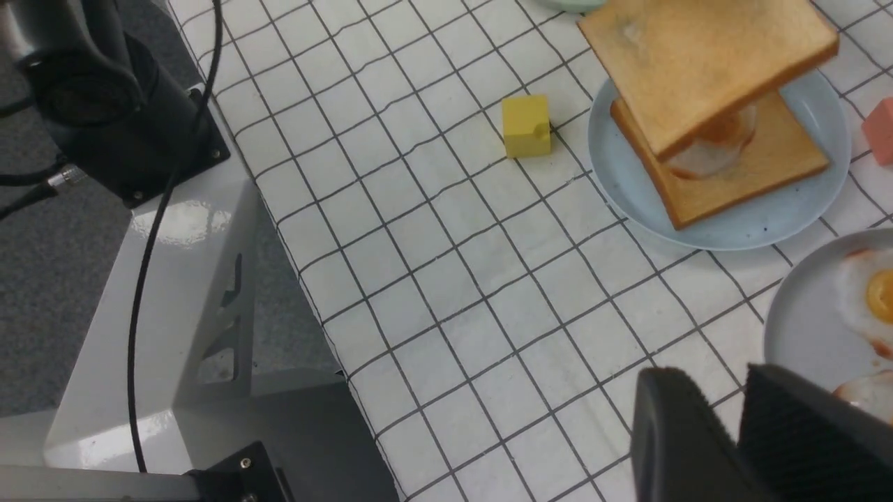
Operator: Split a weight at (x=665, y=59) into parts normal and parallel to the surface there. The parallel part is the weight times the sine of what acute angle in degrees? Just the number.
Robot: 16
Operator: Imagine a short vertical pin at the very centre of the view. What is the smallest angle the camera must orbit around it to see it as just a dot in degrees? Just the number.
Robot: 23
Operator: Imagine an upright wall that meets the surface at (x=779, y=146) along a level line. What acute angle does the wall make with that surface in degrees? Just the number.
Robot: 89
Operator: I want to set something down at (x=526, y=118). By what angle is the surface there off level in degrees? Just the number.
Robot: 1
